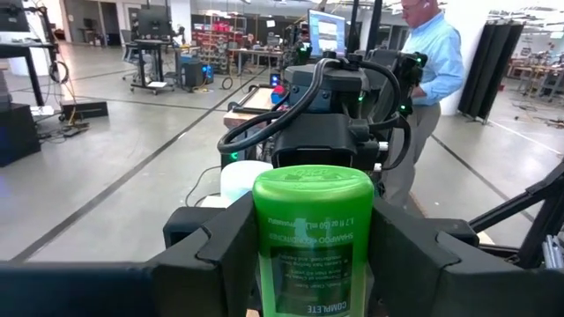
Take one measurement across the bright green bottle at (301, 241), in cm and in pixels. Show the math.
Real span ≈ 3.4 cm
Edge pixels: (260, 241), (367, 241)
Span in the image = 367 - 260 = 107 px
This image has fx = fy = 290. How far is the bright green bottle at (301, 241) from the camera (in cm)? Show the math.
Depth = focal length * real span / span in the image = 290 * 3.4 / 107 = 9.2 cm
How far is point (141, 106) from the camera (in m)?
4.790
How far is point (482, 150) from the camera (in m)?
4.027
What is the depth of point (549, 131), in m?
5.041
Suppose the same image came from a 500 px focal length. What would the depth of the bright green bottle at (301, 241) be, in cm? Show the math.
Depth = focal length * real span / span in the image = 500 * 3.4 / 107 = 15.9 cm
